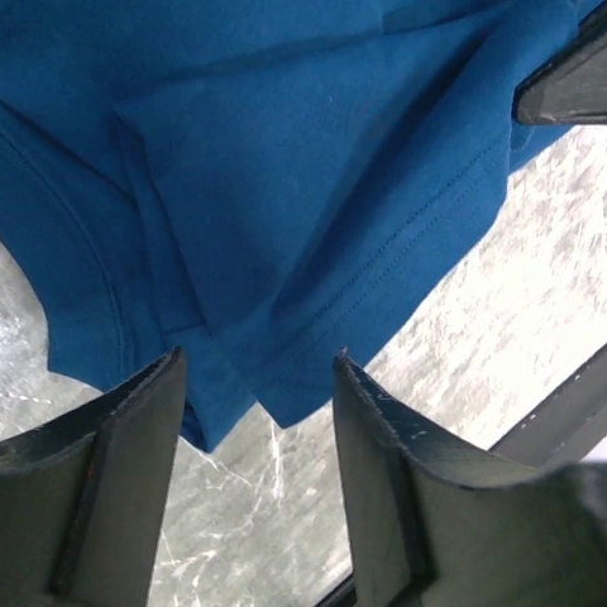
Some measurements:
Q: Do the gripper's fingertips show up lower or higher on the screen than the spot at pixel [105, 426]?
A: higher
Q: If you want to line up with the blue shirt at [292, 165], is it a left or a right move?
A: right
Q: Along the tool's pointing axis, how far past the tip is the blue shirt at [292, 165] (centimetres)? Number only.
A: 6.7
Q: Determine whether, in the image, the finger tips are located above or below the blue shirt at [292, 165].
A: below
